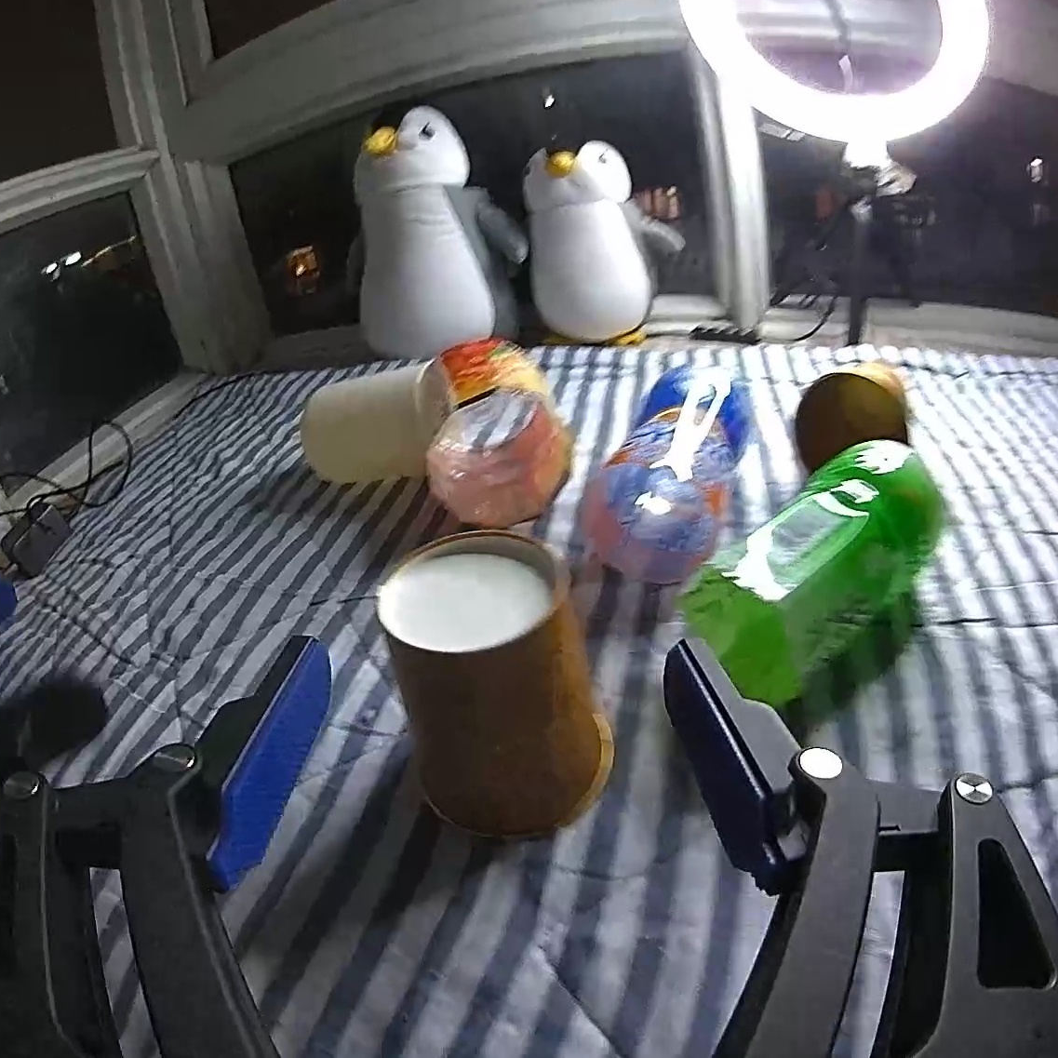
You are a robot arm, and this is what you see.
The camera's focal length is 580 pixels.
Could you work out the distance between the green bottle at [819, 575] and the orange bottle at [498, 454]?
17.2 cm.
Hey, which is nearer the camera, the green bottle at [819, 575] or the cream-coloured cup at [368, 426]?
The green bottle.
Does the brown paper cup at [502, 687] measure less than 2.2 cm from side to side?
No.
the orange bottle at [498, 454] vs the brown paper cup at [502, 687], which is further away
The orange bottle.
